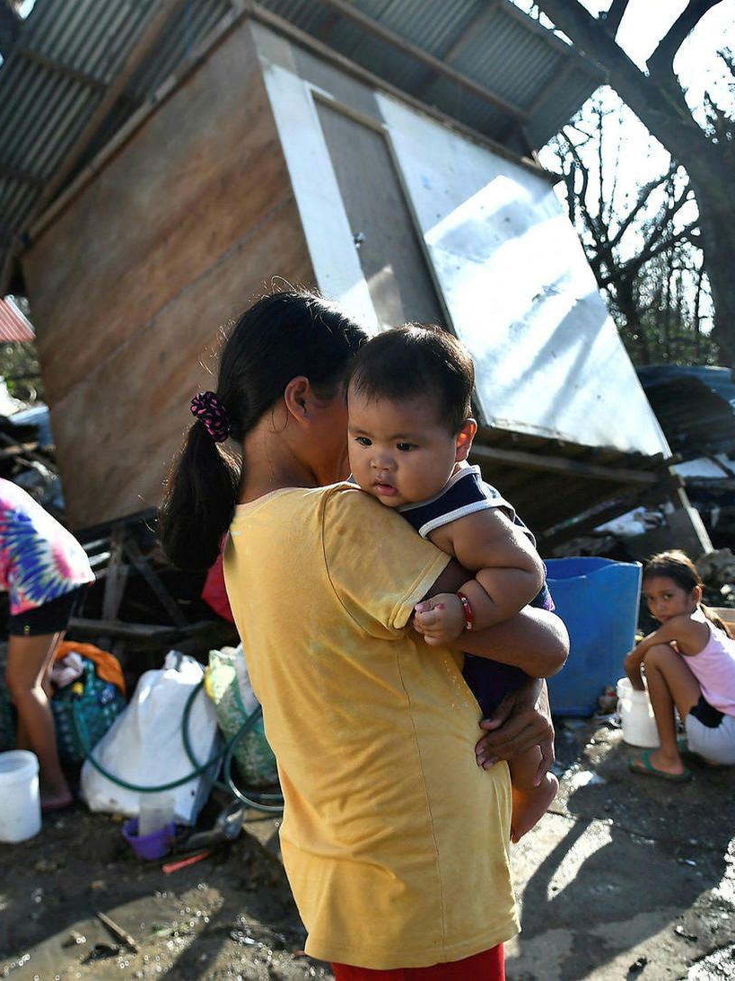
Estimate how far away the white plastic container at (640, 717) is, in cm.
446.9
